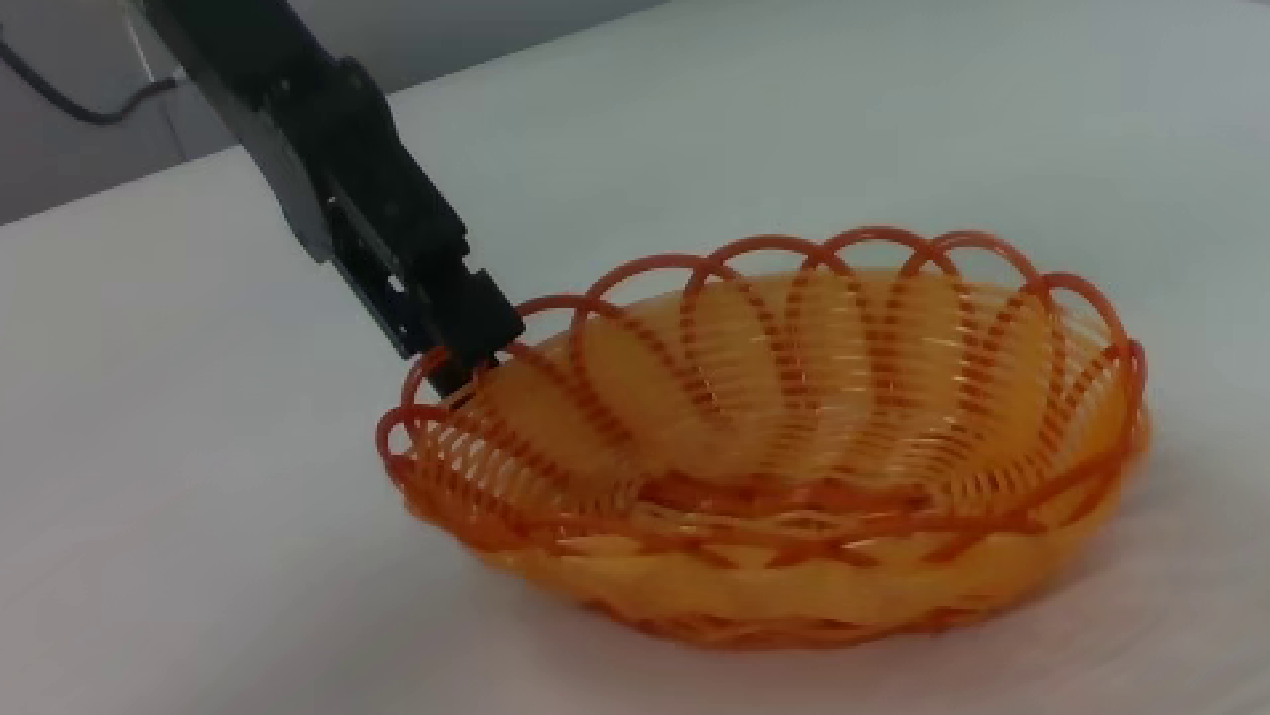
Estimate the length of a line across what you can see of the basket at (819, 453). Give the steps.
True size ~ 13.3 cm
Opposite edges: (388, 472), (1146, 414)
Size in pixels = sqrt((1146 - 388)**2 + (472 - 414)**2) = 760 px
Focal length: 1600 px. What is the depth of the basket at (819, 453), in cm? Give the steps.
Depth = focal length * true size / size in pixels = 1600 * 13.3 / 760 = 28.0 cm
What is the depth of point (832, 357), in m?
0.323
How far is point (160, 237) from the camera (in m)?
0.547
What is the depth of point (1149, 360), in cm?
34.0
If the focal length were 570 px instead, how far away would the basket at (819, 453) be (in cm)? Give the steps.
Depth = focal length * true size / size in pixels = 570 * 13.3 / 760 = 10.0 cm
